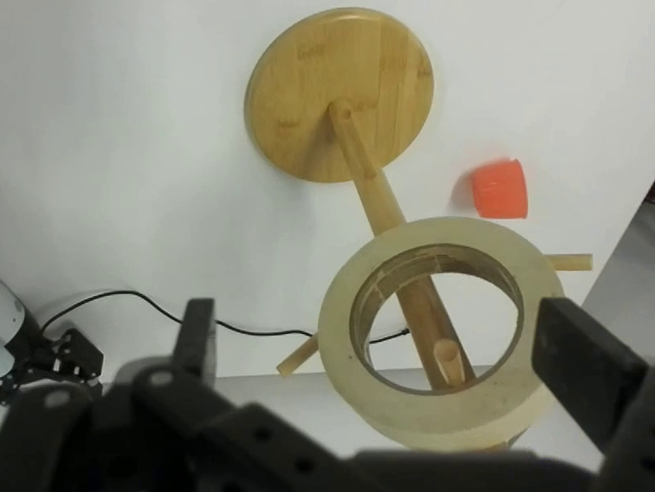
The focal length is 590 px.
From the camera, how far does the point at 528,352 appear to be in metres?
0.256

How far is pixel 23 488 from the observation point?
0.271 ft

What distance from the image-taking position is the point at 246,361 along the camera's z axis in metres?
0.758

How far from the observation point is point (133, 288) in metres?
0.637

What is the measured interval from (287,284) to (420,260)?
379mm

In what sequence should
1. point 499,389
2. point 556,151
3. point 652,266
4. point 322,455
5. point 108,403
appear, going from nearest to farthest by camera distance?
point 322,455 → point 108,403 → point 499,389 → point 556,151 → point 652,266

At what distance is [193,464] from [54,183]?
0.501m

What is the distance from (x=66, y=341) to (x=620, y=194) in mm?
619

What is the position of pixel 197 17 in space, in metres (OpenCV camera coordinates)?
(-0.101, -0.179, 0.454)

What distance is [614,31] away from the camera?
0.534 metres

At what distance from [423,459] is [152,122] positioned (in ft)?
1.525

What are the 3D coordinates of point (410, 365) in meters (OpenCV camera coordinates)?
(0.109, 0.159, 0.812)

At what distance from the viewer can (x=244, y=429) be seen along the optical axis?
92 millimetres

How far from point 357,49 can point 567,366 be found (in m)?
0.385

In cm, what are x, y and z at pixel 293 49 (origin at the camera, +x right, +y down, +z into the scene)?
(-2.8, -15.8, 47.5)

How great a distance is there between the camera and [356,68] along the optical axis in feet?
1.624

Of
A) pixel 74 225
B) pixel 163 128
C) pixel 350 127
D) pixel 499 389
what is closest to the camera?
pixel 499 389

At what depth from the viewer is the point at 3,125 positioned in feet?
1.577

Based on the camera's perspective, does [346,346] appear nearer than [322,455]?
No

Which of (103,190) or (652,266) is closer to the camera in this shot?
(103,190)

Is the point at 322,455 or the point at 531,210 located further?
the point at 531,210

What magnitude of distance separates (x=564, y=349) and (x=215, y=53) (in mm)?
401

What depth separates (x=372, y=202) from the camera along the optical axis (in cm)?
40.7
